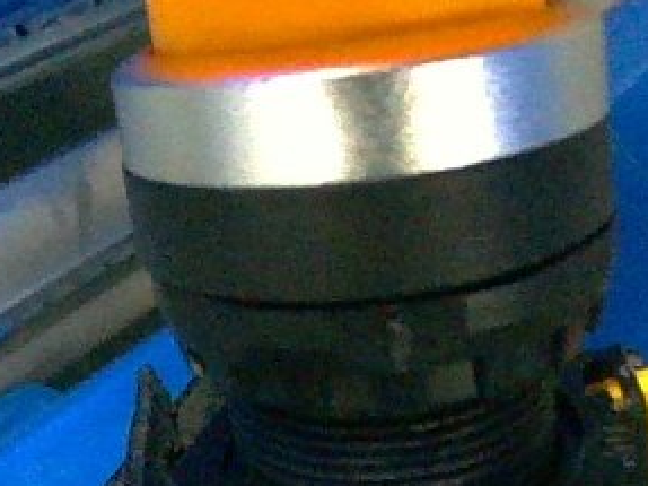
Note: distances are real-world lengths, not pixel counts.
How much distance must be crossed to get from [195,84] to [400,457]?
30 millimetres

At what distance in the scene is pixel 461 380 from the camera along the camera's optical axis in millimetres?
64

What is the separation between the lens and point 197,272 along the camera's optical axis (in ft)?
0.210

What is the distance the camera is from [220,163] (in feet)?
0.198

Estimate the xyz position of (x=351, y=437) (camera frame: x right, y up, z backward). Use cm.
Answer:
(0.2, -1.4, -6.6)

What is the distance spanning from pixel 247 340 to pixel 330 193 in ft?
0.041

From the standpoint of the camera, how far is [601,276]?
0.068 metres

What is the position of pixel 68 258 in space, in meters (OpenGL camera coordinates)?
(-0.081, -0.005, -0.286)

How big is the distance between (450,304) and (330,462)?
15 millimetres

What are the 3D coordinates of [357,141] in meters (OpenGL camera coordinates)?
(0.002, 0.007, -0.058)

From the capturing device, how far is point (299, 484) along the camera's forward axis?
0.220 feet

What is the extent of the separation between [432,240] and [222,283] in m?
0.015

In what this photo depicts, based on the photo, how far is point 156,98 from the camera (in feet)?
0.202

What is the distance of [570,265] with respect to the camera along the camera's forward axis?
6.4 cm

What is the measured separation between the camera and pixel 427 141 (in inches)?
2.29

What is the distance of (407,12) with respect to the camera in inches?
2.35
